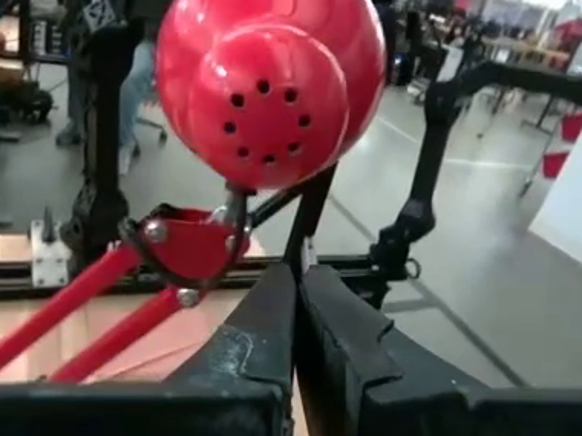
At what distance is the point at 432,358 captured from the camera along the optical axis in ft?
0.22

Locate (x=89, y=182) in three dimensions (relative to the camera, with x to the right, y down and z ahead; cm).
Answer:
(-29.4, -5.2, 70.1)

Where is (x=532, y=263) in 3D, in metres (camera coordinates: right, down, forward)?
(1.564, 0.296, 3.375)

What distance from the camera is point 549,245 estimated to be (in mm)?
3748

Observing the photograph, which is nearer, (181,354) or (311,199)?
(181,354)

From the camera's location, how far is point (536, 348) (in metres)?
2.54

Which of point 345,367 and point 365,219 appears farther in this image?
point 365,219

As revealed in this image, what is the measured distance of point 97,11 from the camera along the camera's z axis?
582 mm

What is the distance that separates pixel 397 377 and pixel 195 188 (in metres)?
3.08

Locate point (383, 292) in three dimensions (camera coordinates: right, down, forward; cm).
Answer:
(19.1, 15.6, 106.3)

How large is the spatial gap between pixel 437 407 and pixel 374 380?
17 mm

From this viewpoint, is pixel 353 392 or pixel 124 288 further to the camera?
pixel 124 288

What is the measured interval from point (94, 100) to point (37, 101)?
2918mm

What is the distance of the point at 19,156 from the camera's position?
2733mm

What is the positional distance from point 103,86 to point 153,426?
650 millimetres

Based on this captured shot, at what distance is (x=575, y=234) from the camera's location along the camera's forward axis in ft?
11.82

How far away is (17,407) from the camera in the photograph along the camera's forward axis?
0.03 m

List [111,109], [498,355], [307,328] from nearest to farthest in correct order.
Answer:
[307,328], [111,109], [498,355]

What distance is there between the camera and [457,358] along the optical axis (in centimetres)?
228.3

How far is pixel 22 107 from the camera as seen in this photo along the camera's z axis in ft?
10.01

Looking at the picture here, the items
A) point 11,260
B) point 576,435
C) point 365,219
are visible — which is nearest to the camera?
point 576,435

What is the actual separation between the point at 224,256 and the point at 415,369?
6.49 inches

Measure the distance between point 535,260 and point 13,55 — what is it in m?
3.28
